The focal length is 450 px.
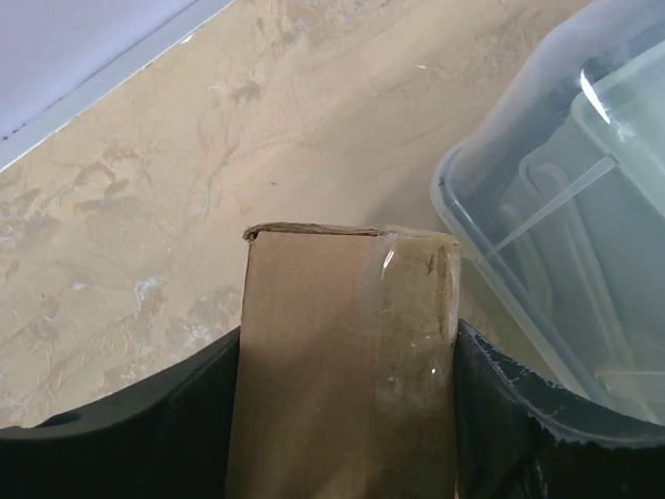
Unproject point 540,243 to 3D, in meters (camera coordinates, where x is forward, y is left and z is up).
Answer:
(0.159, -0.077, 0.002)

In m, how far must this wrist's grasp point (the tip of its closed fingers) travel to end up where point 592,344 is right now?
0.10

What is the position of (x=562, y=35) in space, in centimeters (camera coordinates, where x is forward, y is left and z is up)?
(11.2, -6.1, 5.6)

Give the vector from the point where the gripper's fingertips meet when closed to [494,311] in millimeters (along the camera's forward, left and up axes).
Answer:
(141, -101, -16)

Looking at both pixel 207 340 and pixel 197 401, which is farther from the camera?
pixel 207 340

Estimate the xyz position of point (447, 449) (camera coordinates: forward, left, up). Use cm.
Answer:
(11.3, -3.0, -5.2)

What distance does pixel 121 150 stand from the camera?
1.135 feet

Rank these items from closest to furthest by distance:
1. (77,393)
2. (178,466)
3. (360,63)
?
(178,466) < (77,393) < (360,63)

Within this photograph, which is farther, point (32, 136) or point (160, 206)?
point (32, 136)

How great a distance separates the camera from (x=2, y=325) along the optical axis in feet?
1.06

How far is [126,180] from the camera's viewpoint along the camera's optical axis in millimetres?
340

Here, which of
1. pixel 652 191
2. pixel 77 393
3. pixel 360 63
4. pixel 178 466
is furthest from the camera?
pixel 360 63

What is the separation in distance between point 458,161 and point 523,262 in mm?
50

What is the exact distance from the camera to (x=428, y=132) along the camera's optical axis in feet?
1.08

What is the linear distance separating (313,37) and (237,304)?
21.4 cm

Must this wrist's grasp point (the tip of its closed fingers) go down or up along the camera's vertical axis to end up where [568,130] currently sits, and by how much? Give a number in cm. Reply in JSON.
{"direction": "up", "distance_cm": 5.9}

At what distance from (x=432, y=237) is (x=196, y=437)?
7.8 cm

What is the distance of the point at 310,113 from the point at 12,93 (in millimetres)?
220

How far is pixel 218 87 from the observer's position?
351mm

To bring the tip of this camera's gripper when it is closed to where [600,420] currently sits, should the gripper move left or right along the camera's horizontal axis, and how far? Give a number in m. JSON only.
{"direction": "right", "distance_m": 0.036}

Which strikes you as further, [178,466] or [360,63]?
[360,63]

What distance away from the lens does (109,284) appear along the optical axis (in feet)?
1.06

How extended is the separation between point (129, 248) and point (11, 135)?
134mm

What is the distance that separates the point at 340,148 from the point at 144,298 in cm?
17.4

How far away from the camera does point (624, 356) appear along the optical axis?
14.9 centimetres

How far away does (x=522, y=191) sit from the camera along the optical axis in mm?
153

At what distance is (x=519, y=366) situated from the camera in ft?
0.33
